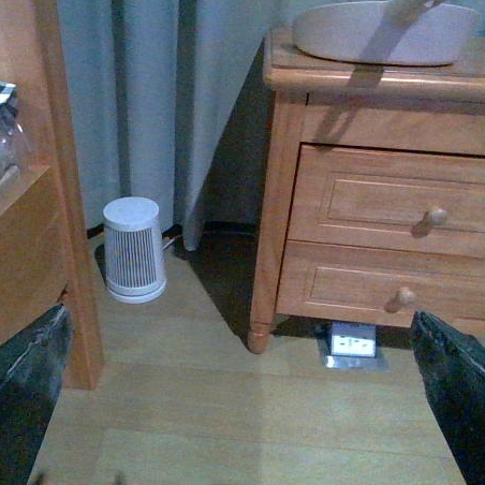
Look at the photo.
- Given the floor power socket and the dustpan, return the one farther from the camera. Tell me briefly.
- the floor power socket
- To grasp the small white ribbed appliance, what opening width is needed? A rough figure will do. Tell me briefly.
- About 12 centimeters across.
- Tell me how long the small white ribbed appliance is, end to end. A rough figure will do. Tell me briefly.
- Approximately 21 centimeters.
